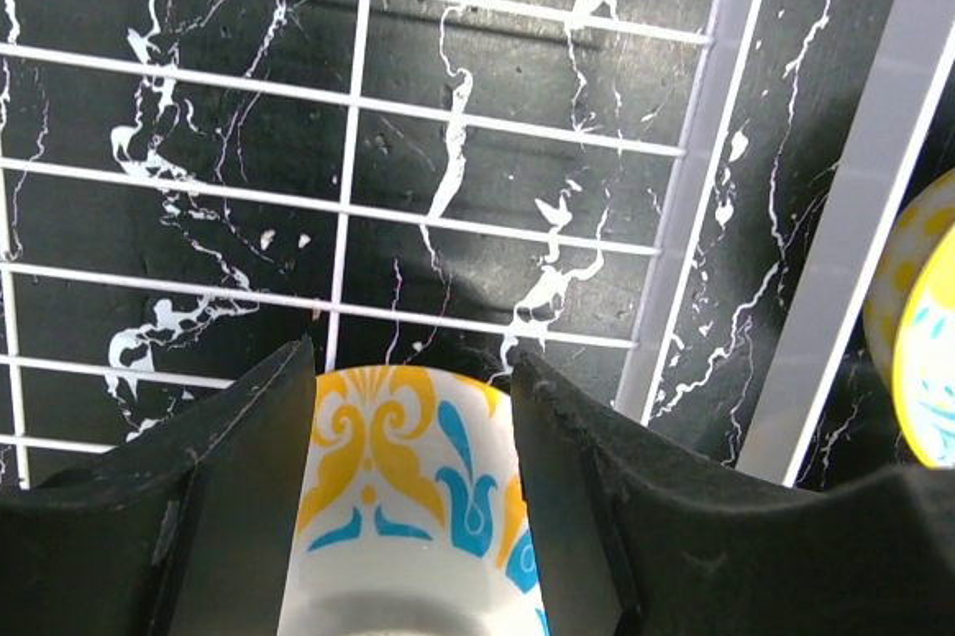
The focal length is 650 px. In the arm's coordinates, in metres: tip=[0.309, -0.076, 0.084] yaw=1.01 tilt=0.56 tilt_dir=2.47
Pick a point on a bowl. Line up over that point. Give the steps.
Bowl: at (414, 556)
Going straight down, the gripper lands at: (410, 359)
Error right in the image: about -0.001 m
Error up in the image: about -0.032 m
Image right, in the arm's axes = (cos(yaw), sin(yaw)) = (cos(1.01), sin(1.01)) = (0.532, 0.847)
Image up, in the arm's axes = (-sin(yaw), cos(yaw)) = (-0.847, 0.532)
Move = error right * image right + error up * image up = -0.001 * (0.532, 0.847) + (-0.032) * (-0.847, 0.532) = (0.027, -0.018) m
Goal = tip + move = (0.309, -0.076) + (0.027, -0.018) = (0.336, -0.094) m
Length of the move = sqrt(0.027^2 + (-0.018)^2) = 0.032 m
Lined up before moving (within 0.02 m)? 0.032 >= 0.02, so no
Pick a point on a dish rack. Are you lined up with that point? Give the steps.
Dish rack: at (913, 61)
Going straight down, the gripper lands at: (410, 359)
Error right in the image: about 0.076 m
Error up in the image: about 0.065 m
Image right, in the arm's axes = (cos(yaw), sin(yaw)) = (cos(1.01), sin(1.01)) = (0.532, 0.847)
Image up, in the arm's axes = (-sin(yaw), cos(yaw)) = (-0.847, 0.532)
Move = error right * image right + error up * image up = 0.076 * (0.532, 0.847) + 0.065 * (-0.847, 0.532) = (-0.015, 0.099) m
Goal = tip + move = (0.309, -0.076) + (-0.015, 0.099) = (0.294, 0.023) m
Length of the move = sqrt((-0.015)^2 + 0.099^2) = 0.100 m
Lined up (within 0.02 m)? 0.100 >= 0.02, so no
